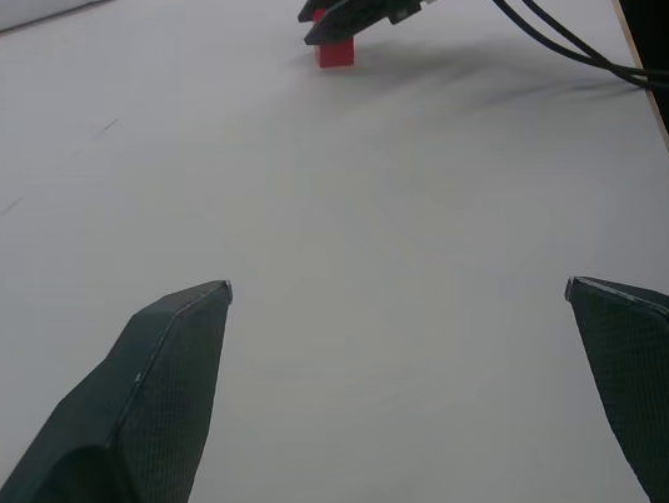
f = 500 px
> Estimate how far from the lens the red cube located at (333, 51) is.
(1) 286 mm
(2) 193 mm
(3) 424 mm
3
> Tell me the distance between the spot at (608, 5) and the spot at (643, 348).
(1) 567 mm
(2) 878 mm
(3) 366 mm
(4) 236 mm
1
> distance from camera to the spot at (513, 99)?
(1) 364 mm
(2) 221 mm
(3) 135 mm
1
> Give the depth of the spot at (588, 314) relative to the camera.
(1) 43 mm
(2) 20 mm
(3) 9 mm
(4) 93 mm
4
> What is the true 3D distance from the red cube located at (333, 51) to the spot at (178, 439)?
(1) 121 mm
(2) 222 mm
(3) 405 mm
3
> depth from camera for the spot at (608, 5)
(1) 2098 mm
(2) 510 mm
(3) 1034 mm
2
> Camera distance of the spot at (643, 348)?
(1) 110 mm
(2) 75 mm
2
